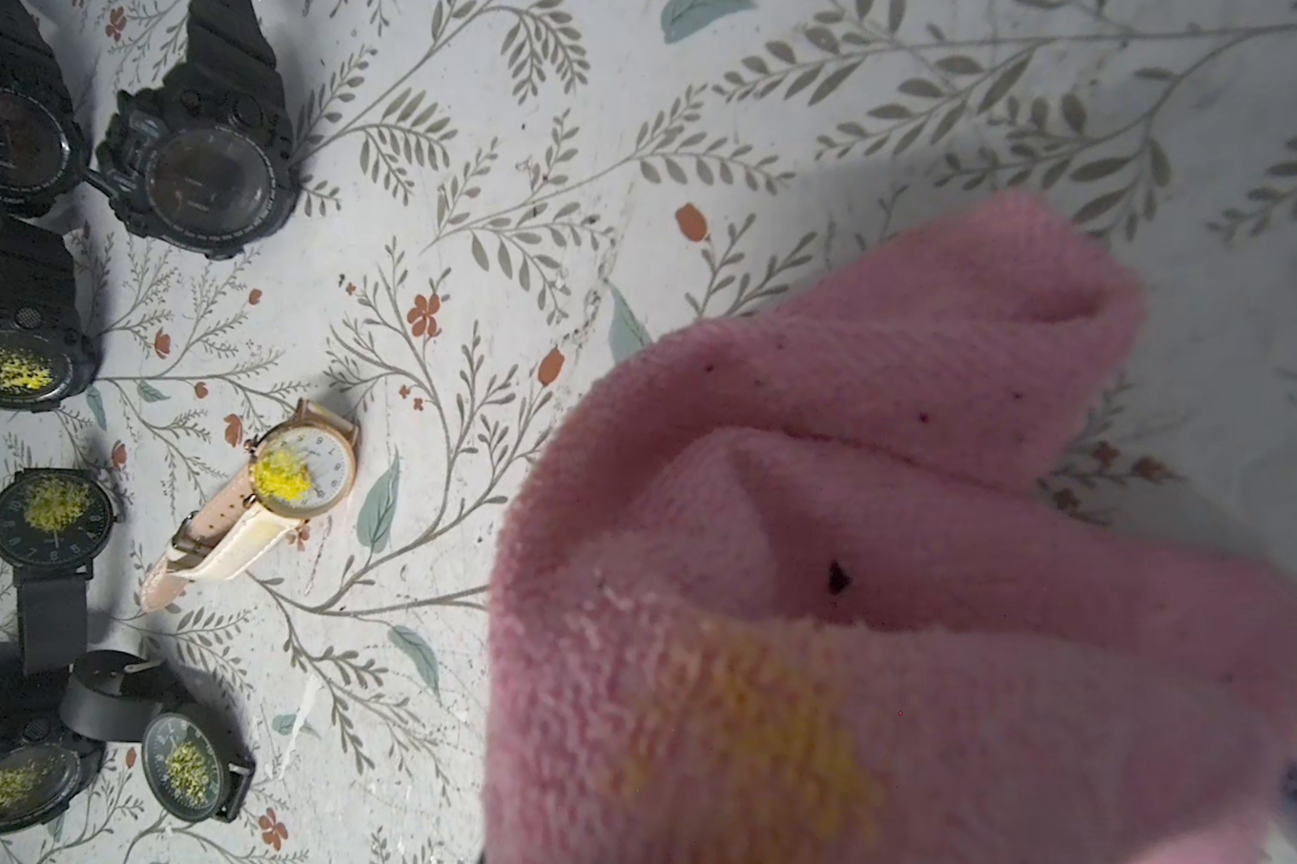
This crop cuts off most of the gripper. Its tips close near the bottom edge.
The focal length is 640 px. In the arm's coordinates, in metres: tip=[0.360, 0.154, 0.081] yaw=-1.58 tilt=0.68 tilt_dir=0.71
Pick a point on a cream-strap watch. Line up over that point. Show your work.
Cream-strap watch: pixel (296, 481)
Going straight down, the gripper lands at: (704, 690)
Gap right in the picture ≈ -0.125 m
Gap up in the picture ≈ 0.047 m
Picture right, in the arm's axes = (cos(yaw), sin(yaw)) = (cos(-1.58), sin(-1.58)) = (-0.009, -1.000)
Picture up, in the arm's axes = (-sin(yaw), cos(yaw)) = (1.000, -0.009)
Move = gap right · picture right + gap up · picture up = -0.125 · (-0.009, -1.000) + 0.047 · (1.000, -0.009) = (0.048, 0.125) m
Target = tip + move = (0.360, 0.154) + (0.048, 0.125) = (0.408, 0.279) m
Distance to move = √(0.048² + 0.125²) = 0.134 m
Lined up before the move (within 0.02 m)? 0.134 ≥ 0.02, so no
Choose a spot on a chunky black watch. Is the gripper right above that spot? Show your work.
Chunky black watch: pixel (10, 349)
Going straight down, the gripper lands at: (704, 690)
Gap right in the picture ≈ -0.280 m
Gap up in the picture ≈ 0.096 m
Picture right, in the arm's axes = (cos(yaw), sin(yaw)) = (cos(-1.58), sin(-1.58)) = (-0.009, -1.000)
Picture up, in the arm's axes = (-sin(yaw), cos(yaw)) = (1.000, -0.009)
Move = gap right · picture right + gap up · picture up = -0.280 · (-0.009, -1.000) + 0.096 · (1.000, -0.009) = (0.099, 0.279) m
Target = tip + move = (0.360, 0.154) + (0.099, 0.279) = (0.459, 0.433) m
Distance to move = √(0.099² + 0.279²) = 0.296 m
Lined up (within 0.02 m)? 0.296 ≥ 0.02, so no
